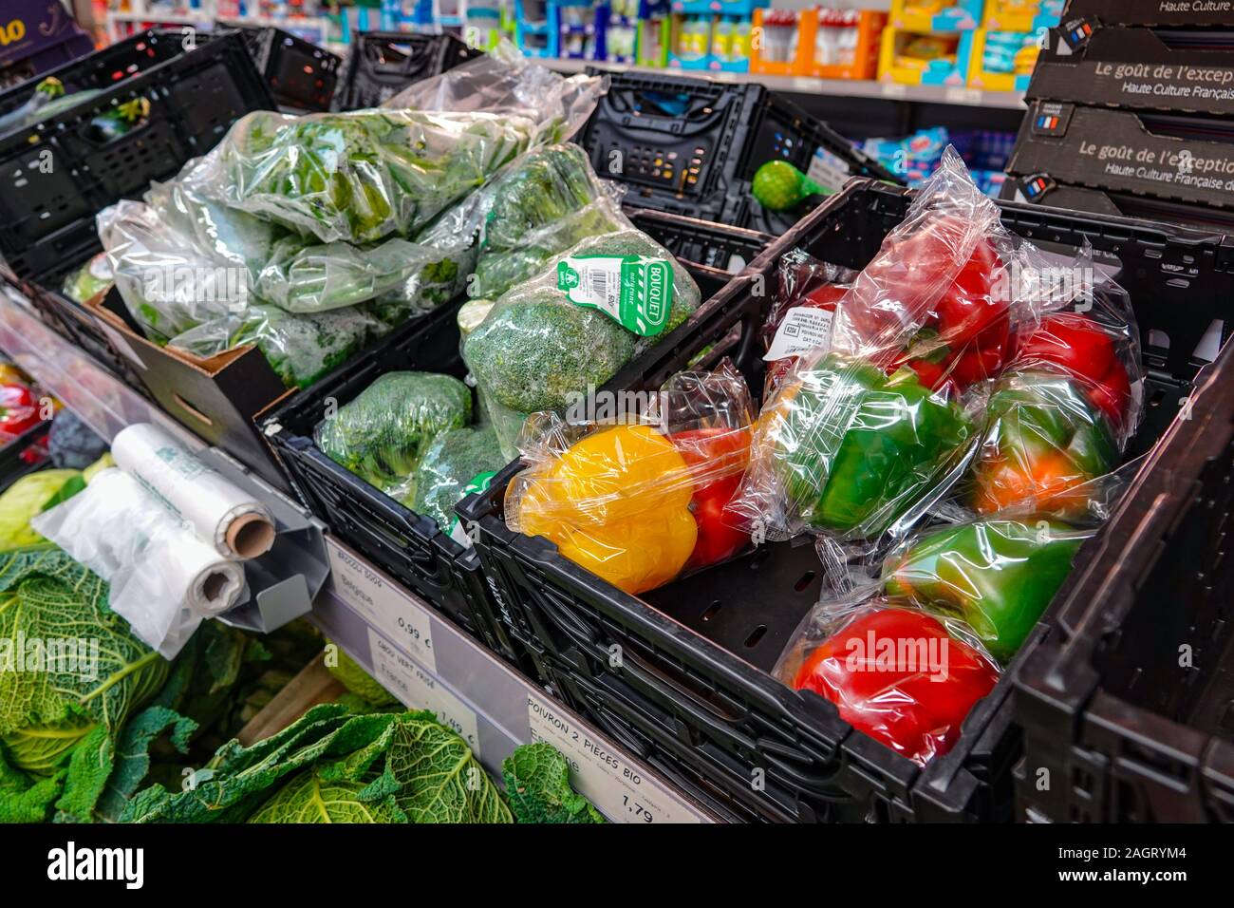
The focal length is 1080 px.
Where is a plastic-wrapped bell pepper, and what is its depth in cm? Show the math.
Position in the image: (986, 575)
Endpoints: (883, 579), (1070, 570)
Apparent size = sqrt((1070 - 883)**2 + (579 - 570)**2) = 187 px
Physical size ~ 10.3 cm
Depth = focal length * physical size / apparent size = 1080 * 10.3 / 187 = 59.5 cm
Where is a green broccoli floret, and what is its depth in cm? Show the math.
Position in the image: (564, 333)
Endpoints: (480, 383), (678, 264)
Apparent size = sqrt((678 - 480)**2 + (383 - 264)**2) = 231 px
Physical size ~ 15.8 cm
Depth = focal length * physical size / apparent size = 1080 * 15.8 / 231 = 73.9 cm
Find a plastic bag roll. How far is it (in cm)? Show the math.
Position in the image: (144, 559)
Endpoints: (70, 498), (216, 614)
Apparent size = sqrt((216 - 70)**2 + (614 - 498)**2) = 186 px
Physical size ~ 15.3 cm
Depth = focal length * physical size / apparent size = 1080 * 15.3 / 186 = 88.8 cm
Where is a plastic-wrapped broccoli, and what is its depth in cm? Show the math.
Position in the image: (361, 167)
Endpoints: (210, 179), (529, 144)
Apparent size = sqrt((529 - 210)**2 + (179 - 144)**2) = 321 px
Physical size ~ 28.0 cm
Depth = focal length * physical size / apparent size = 1080 * 28.0 / 321 = 94.2 cm
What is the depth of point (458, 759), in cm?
79.1
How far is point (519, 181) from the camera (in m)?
0.94
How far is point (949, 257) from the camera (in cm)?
71.3
